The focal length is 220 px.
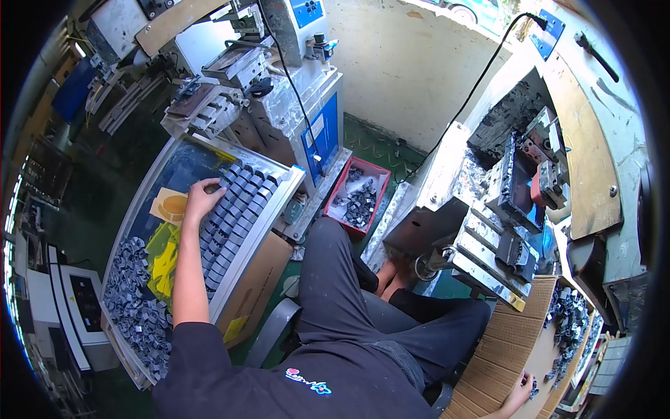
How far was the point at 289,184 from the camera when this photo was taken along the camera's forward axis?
53.2 centimetres

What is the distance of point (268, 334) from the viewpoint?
469 millimetres

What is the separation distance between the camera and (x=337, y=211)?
1.118 meters

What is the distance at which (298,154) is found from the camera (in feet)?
2.412

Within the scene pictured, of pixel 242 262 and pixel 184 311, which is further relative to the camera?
pixel 242 262

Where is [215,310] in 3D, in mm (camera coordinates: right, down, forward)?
(-281, 235, 451)

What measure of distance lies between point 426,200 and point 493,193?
19.8 cm

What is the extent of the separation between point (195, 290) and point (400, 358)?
459 mm

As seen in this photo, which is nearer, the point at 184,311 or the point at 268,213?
the point at 184,311

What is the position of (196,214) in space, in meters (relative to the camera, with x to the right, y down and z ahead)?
(-0.286, -0.006, 0.411)

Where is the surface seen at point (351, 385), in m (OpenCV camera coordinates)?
(0.032, 0.219, 0.215)

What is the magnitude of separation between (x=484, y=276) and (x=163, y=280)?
798mm

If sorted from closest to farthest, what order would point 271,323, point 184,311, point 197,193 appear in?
point 184,311 < point 197,193 < point 271,323

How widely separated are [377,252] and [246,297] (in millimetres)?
641

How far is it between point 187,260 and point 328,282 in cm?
35.9

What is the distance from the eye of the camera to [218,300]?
458mm

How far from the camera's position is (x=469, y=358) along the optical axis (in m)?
0.455

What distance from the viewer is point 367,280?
82.6 cm

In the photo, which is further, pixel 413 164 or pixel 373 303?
pixel 413 164

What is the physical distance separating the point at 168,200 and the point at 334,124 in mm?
736

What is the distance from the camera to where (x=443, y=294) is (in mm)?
1028

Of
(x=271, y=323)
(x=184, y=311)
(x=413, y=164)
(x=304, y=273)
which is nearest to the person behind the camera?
(x=184, y=311)

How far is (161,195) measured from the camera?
584 mm
